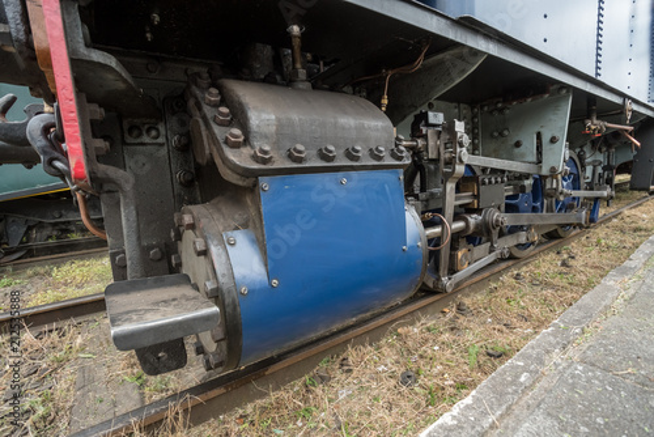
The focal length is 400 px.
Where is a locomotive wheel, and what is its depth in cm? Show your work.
Position in the image: (567, 202)
Edge pixels: (556, 238), (576, 155)
Span in pixels = √((576 - 556)² + (238 - 155)²) = 85 px
Real span ≈ 85.1 cm
Distance = focal length × real span / span in pixels = 400 × 85.1 / 85 = 400.5 cm
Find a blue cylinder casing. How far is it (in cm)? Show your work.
Position in the image: (323, 257)
Edge pixels: (242, 317), (402, 196)
Span in pixels = √((402 - 242)² + (317 - 196)²) = 201 px
Real span ≈ 70.6 cm
Distance = focal length × real span / span in pixels = 400 × 70.6 / 201 = 140.5 cm
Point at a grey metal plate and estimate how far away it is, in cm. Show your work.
Position in the image: (157, 310)
Edge pixels: (107, 313), (217, 308)
Span in pixels = √((217 - 107)² + (313 - 308)²) = 110 px
Real span ≈ 30.8 cm
Distance = focal length × real span / span in pixels = 400 × 30.8 / 110 = 112.0 cm
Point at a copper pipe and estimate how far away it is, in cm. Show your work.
Position in the image: (88, 217)
Edge pixels: (76, 192), (102, 238)
Span in pixels = √((102 - 76)² + (238 - 192)²) = 53 px
Real span ≈ 18.9 cm
Distance = focal length × real span / span in pixels = 400 × 18.9 / 53 = 142.6 cm
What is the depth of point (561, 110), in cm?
262.2
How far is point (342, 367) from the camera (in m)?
1.86
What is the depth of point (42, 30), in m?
1.03
